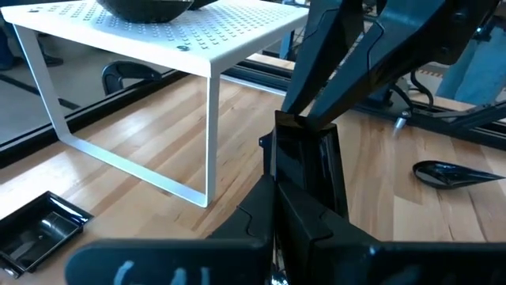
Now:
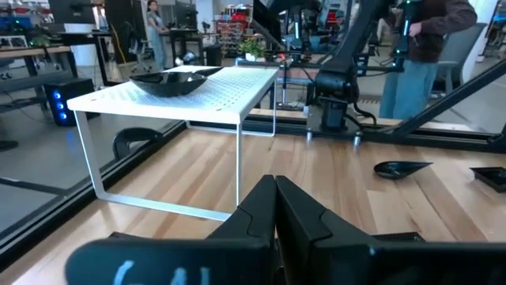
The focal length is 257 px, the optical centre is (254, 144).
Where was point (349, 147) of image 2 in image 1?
[386, 130]
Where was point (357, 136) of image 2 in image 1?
[402, 118]
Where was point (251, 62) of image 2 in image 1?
[299, 5]
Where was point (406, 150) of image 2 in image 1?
[466, 149]
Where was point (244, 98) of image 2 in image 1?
[238, 39]
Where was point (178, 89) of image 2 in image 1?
[148, 11]
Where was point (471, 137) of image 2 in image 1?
out of view
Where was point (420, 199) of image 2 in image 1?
[470, 226]
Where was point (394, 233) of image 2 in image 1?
hidden
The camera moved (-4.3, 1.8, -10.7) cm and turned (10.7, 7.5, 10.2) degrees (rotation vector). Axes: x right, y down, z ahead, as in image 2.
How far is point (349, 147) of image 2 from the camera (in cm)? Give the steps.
Same point in image 1: (386, 130)
Lens distortion: small
Corrected for the turn = (386, 130) rotated by (-10.7, -7.5, -10.2) degrees = (346, 158)
Shift in y = 158 - 147 = 11 px
Pixels from centre = 158 - 144 = 14 px
Depth = (focal length * move down - pixels from centre * move ahead) / shift = (257 * 1.8 - 14 * (-10.7)) / 11 = (462.6 - (-149.8)) / 11 = 612.4 / 11 = 55.7 cm
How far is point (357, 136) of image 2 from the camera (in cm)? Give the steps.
Same point in image 1: (402, 118)
Lens distortion: small
Corrected for the turn = (402, 118) rotated by (-10.7, -7.5, -10.2) degrees = (357, 145)
Shift in y = 145 - 136 = 9 px, too small to triangulate
Depth by eye: about 57.4 cm
